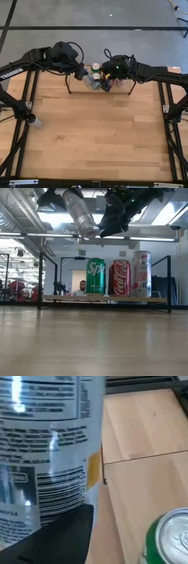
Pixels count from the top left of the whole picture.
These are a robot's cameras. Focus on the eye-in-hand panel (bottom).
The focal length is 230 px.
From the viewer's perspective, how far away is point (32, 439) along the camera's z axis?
0.296 ft

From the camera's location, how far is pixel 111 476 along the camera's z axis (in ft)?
1.190

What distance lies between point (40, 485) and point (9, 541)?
36mm

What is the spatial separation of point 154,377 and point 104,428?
220mm

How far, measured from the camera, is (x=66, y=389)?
8.5cm

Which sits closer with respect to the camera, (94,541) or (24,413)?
(24,413)

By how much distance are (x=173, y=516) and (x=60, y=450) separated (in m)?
0.132

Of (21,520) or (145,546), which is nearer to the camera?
(21,520)

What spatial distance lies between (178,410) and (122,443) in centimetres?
16.6

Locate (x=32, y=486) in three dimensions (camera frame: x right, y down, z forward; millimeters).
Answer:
(-24, 7, 98)

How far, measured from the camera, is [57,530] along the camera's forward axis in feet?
0.260

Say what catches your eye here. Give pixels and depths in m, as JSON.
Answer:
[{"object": "green cans", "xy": [183, 553], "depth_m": 0.170}]

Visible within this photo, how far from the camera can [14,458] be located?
0.094 metres

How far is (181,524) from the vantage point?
18.3 cm

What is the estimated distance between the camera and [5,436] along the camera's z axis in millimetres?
90

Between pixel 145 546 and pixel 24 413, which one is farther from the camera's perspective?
pixel 145 546

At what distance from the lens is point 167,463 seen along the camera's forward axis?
1.210ft

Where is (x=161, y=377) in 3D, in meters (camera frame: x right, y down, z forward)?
(0.173, -0.235, 0.579)
